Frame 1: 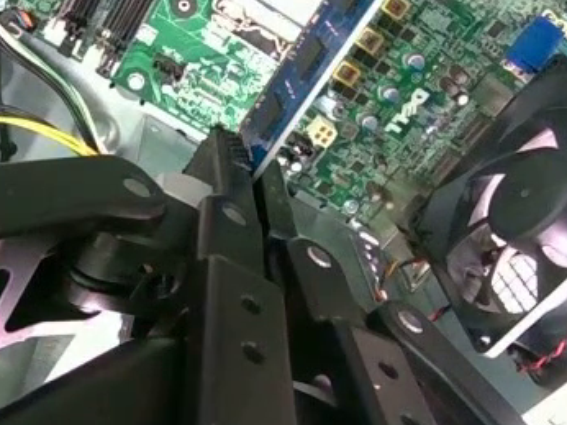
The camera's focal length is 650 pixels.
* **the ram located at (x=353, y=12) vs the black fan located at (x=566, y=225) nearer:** the ram
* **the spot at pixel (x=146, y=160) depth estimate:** 0.290m
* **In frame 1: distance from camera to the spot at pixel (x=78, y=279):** 0.105m
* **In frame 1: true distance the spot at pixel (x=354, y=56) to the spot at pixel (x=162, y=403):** 0.266m
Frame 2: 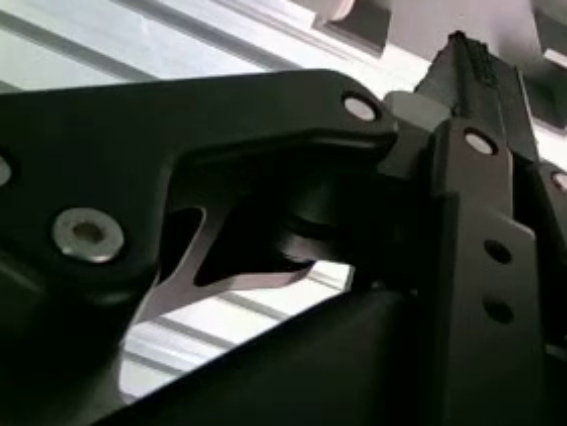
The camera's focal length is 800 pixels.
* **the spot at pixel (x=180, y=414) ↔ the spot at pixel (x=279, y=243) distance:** 0.046m
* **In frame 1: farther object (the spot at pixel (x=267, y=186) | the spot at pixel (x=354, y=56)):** the spot at pixel (x=354, y=56)
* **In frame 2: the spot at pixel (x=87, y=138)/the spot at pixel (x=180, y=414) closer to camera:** the spot at pixel (x=180, y=414)
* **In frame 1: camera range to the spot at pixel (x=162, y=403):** 0.077m
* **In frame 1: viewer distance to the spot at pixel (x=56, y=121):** 0.324m
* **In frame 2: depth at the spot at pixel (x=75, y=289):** 0.073m
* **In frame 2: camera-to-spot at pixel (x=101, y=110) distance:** 0.093m
